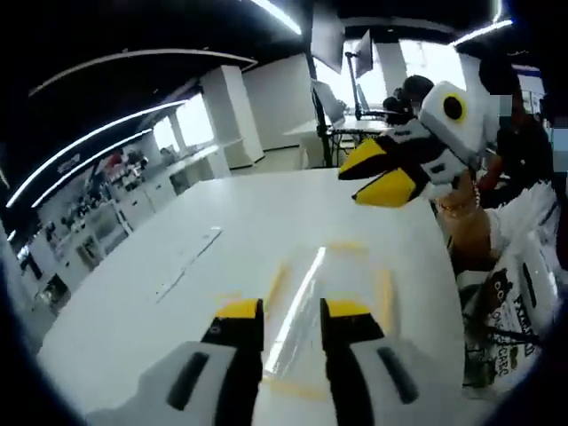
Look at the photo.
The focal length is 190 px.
Of the white bench @ <178, 257> and pixel <298, 266>, the more distant from the viewpoint is the white bench @ <178, 257>.
The distance between the lens and pixel <146, 314> is 270 millimeters.
Measured from the camera, the closer of pixel <351, 184> and pixel <321, 115> is pixel <351, 184>.
Pixel <362, 248> has a depth from the camera of 331 millimeters.
The Euclidean distance from the white bench @ <178, 257> to pixel <298, 266> measures 335 millimeters.
The camera sees pixel <254, 161> at a depth of 4223 millimeters.
Pixel <144, 131> lies at roughly 4095 millimeters from the camera.
